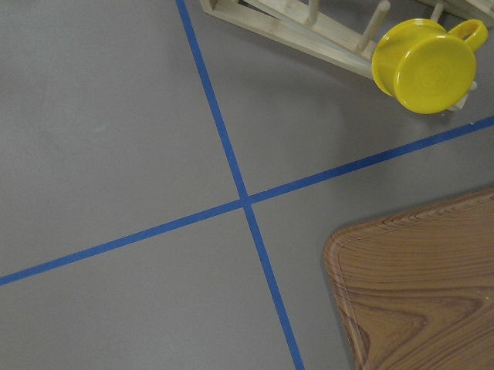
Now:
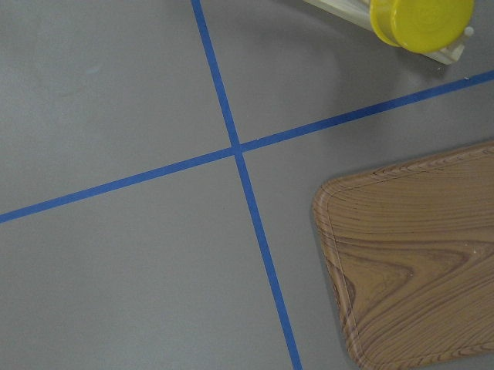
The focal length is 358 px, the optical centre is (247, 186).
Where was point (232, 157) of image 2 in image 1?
[241, 209]
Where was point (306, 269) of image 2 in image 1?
[320, 318]
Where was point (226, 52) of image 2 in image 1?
[230, 106]
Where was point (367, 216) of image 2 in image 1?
[378, 265]
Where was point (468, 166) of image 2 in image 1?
[477, 213]
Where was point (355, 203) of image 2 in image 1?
[365, 253]
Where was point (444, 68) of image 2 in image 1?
[449, 115]
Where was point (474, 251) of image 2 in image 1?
[486, 297]
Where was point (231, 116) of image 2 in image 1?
[239, 169]
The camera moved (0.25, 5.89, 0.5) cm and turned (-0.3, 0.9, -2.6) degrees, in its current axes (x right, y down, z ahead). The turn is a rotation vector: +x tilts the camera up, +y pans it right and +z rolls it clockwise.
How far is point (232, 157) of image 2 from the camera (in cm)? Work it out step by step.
In image 1: (241, 209)
Lens distortion: small
Corrected for the turn = (241, 209) rotated by (0.3, -0.9, 2.6) degrees = (234, 207)
Disparity in y = 207 - 157 = 50 px
Pixels from centre = 207 - 186 = 21 px
Depth = (focal length · move down - pixels from centre · move ahead) / disparity = (358 · 5.89 - 21 · 0.5) / 50 = (2108.62 - 10.5) / 50 = 2098.12 / 50 = 42.0 cm
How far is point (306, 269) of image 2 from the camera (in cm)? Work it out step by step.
In image 1: (320, 318)
Lens distortion: small
Corrected for the turn = (320, 318) rotated by (0.3, -0.9, 2.6) degrees = (308, 319)
Disparity in y = 319 - 269 = 50 px
Pixels from centre = 319 - 186 = 133 px
Depth = (focal length · move down - pixels from centre · move ahead) / disparity = (358 · 5.89 - 133 · 0.5) / 50 = (2108.62 - 66.5) / 50 = 2042.12 / 50 = 40.8 cm
